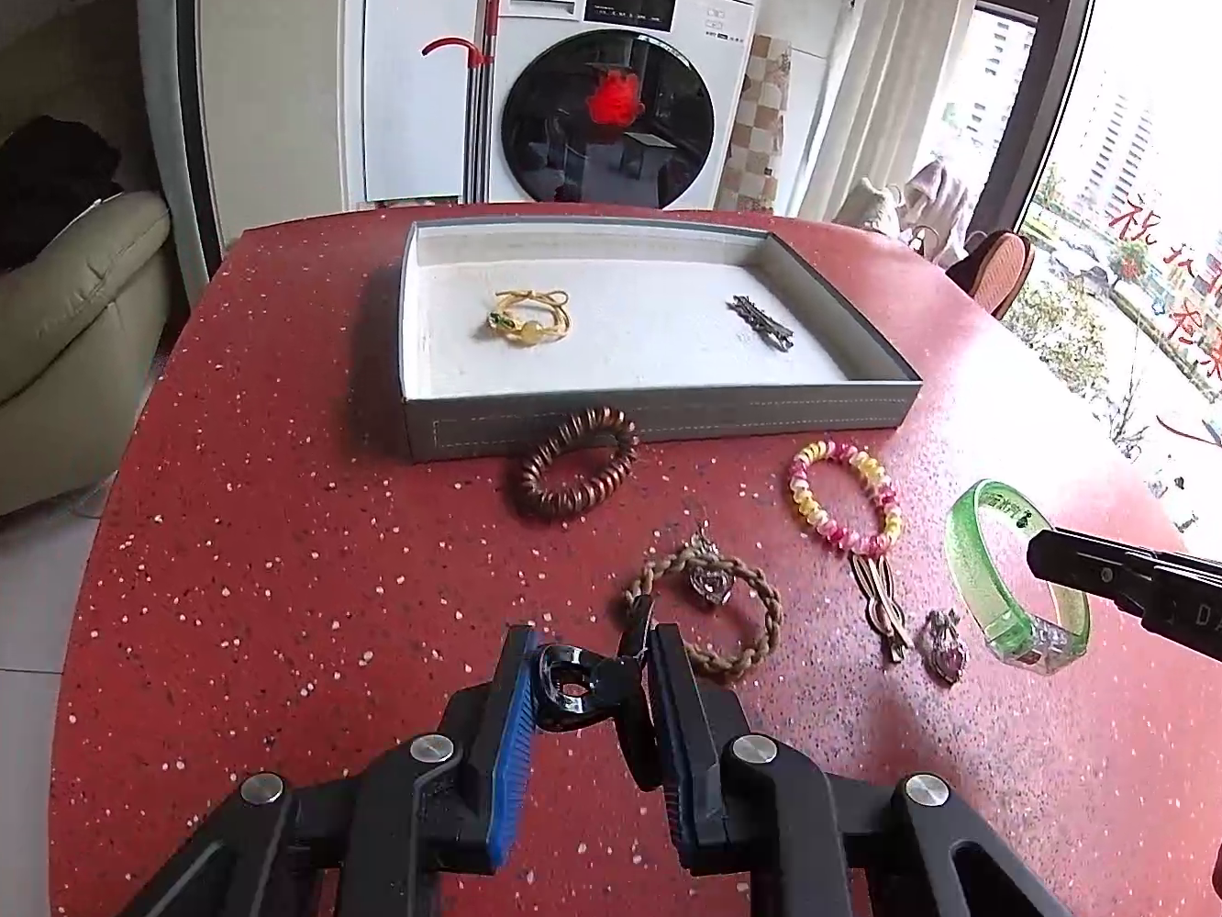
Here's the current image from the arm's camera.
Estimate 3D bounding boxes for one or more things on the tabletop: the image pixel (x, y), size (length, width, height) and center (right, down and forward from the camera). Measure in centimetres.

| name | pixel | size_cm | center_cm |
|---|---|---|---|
| brown beaded bracelet | [577, 497] | [5.7, 3.4, 2.9] | [-1.2, 0.3, 24.5] |

